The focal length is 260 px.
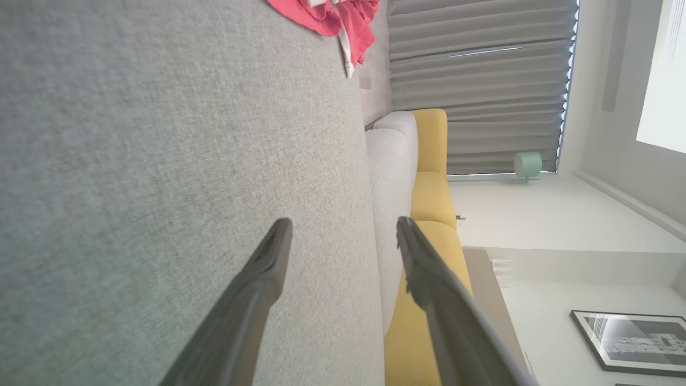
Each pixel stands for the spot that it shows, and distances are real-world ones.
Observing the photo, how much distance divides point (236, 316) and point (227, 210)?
0.073 m

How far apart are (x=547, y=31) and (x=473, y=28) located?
31.46 inches

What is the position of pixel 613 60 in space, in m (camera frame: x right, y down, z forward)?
(2.824, -1.502, 2.547)

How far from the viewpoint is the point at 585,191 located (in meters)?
2.693

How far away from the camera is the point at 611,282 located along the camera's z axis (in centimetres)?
179.2

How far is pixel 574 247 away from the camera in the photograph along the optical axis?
5.900 feet

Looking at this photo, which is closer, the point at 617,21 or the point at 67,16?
the point at 67,16

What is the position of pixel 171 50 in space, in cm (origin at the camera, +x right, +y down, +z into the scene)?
(-6.7, -6.0, 9.8)

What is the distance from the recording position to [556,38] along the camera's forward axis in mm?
2818

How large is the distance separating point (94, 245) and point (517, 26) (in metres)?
4.041

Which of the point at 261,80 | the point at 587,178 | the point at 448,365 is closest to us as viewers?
the point at 448,365

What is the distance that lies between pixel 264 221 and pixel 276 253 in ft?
0.224

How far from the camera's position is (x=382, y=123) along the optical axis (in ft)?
6.011

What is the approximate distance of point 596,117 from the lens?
9.467 ft

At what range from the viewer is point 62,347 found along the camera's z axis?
0.243ft

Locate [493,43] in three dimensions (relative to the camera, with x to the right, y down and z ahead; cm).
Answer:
(177.1, -190.2, 300.7)

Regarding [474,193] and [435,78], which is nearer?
[474,193]

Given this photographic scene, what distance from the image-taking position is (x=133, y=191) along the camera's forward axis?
9.0 centimetres

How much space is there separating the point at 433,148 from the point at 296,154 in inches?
111.69

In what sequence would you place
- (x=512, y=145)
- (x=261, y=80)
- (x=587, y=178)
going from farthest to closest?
(x=512, y=145), (x=587, y=178), (x=261, y=80)

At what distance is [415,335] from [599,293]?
5.827 feet

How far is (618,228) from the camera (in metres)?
1.958

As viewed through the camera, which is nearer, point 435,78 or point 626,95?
point 626,95
